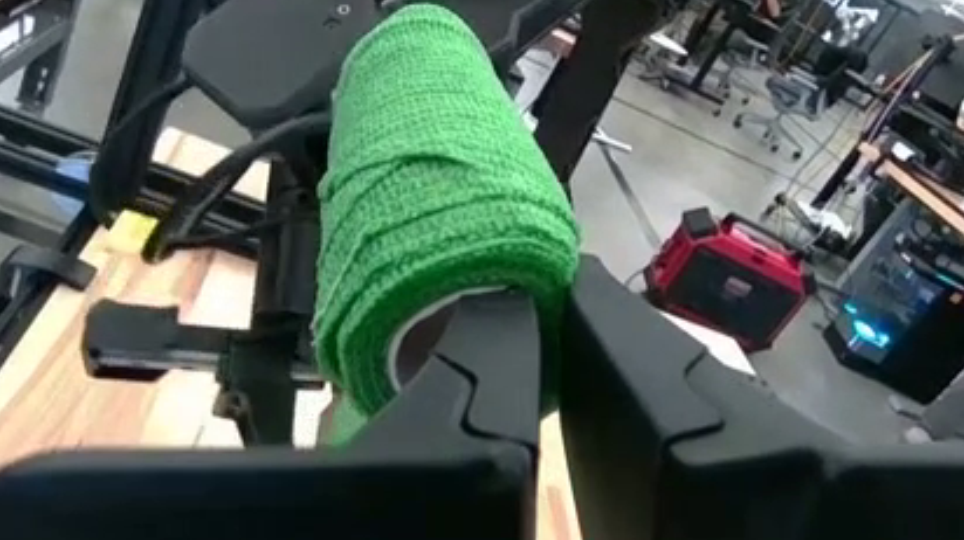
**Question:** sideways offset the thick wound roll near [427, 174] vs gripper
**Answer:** Left 1.5 centimetres.

